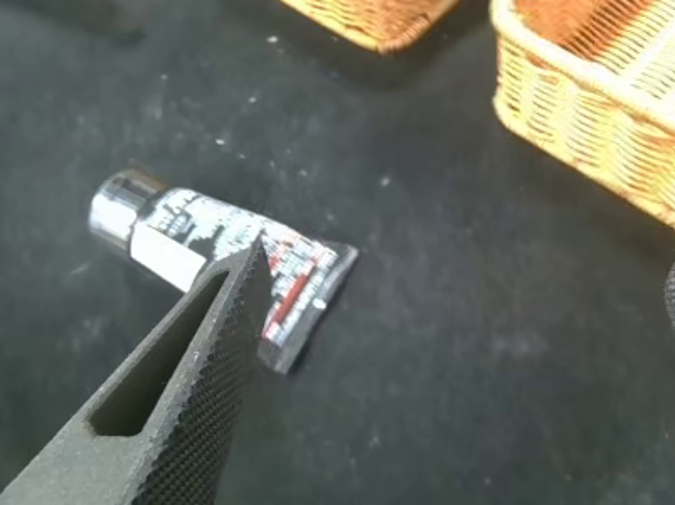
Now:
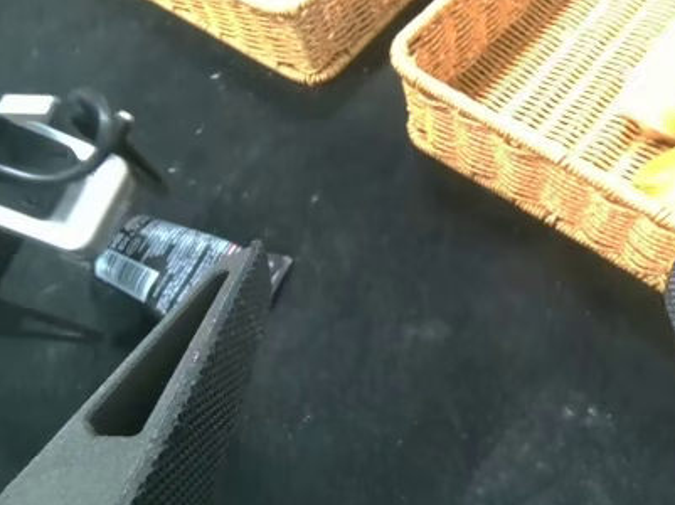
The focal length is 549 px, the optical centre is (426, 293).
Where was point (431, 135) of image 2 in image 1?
[527, 112]
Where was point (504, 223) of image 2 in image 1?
[612, 220]
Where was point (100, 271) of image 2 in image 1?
[136, 253]
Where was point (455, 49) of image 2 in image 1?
[559, 12]
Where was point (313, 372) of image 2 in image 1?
[382, 387]
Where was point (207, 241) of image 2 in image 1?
[262, 224]
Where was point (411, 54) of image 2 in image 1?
[517, 12]
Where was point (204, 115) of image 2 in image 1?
[259, 81]
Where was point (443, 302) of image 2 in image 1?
[539, 311]
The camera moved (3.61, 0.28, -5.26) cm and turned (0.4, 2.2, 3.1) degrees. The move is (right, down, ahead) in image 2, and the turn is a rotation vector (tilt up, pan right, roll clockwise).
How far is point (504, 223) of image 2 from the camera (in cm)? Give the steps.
Match in image 1: (612, 220)
Lens distortion: small
Corrected for the turn = (612, 220) rotated by (-0.4, -2.2, -3.1) degrees = (585, 215)
Parallax in x = 585 - 504 = 81 px
Pixels from centre = 585 - 426 = 159 px
Depth = (focal length * move right - pixels from centre * move ahead) / parallax = (549 * 3.61 - 159 * (-5.26)) / 81 = (1981.89 - (-836.34)) / 81 = 2818.23 / 81 = 34.8 cm
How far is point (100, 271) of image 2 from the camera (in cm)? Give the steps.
Match in image 1: (136, 253)
Lens distortion: small
Corrected for the turn = (136, 253) rotated by (-0.4, -2.2, -3.1) degrees = (107, 273)
Parallax in x = 107 - 100 = 7 px, too small to triangulate
Depth: about 32.5 cm
